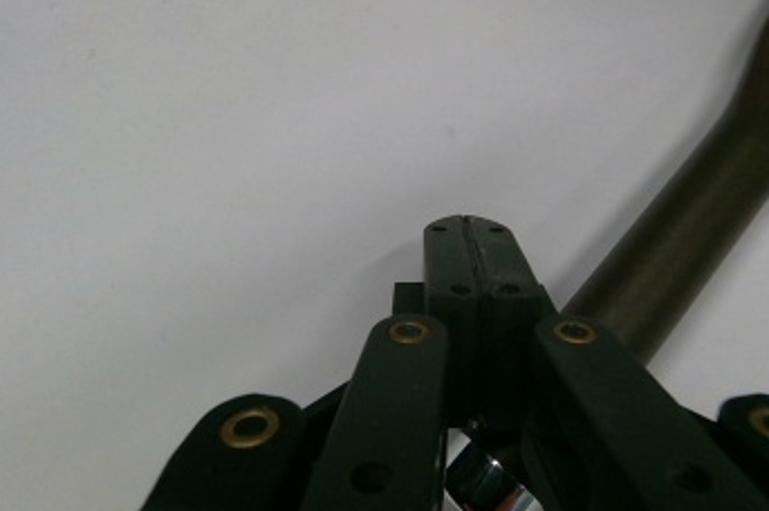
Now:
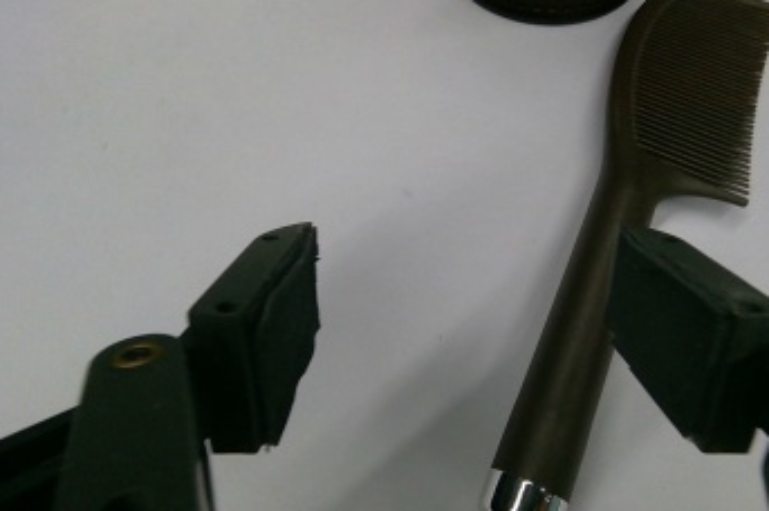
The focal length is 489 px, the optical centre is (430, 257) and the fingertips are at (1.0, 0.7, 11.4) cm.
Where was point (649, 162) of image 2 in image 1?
out of view
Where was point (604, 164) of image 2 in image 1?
[732, 104]
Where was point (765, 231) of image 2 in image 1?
out of view
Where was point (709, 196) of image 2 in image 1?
out of view
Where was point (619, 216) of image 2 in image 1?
[731, 170]
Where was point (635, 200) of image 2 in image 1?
[759, 156]
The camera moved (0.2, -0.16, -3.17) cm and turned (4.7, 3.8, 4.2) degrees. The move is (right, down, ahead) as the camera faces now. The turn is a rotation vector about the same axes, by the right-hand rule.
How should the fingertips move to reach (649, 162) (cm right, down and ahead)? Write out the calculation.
Same point in image 1: out of view, so can't triangulate
Estimated depth ≈ 15.3 cm
Right of the camera = (x - centre x) · depth / focal length = (649 - 430) · 15.3 / 489 = 6.9 cm
Down from the camera = (y - centre y) · depth / focal length = (162 - 257) · 15.3 / 489 = -3.0 cm
Offset = (right, down, depth) - fingertips = (6.9, -3.0, 15.3) - (1.0, 0.7, 11.4) = (5.9, -3.7, 3.9) cm
Between the fingers? no
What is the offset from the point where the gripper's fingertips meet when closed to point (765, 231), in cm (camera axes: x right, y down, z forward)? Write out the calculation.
Same point in image 1: out of view, so can't triangulate
Estimated depth ≈ 15.3 cm
Right of the camera = (x - centre x) · depth / focal length = (765 - 430) · 15.3 / 489 = 10.5 cm
Down from the camera = (y - centre y) · depth / focal length = (231 - 257) · 15.3 / 489 = -0.8 cm
Offset = (right, down, depth) - fingertips = (10.5, -0.8, 15.3) - (1.0, 0.7, 11.4) = (9.5, -1.5, 3.9) cm
Between the fingers? no
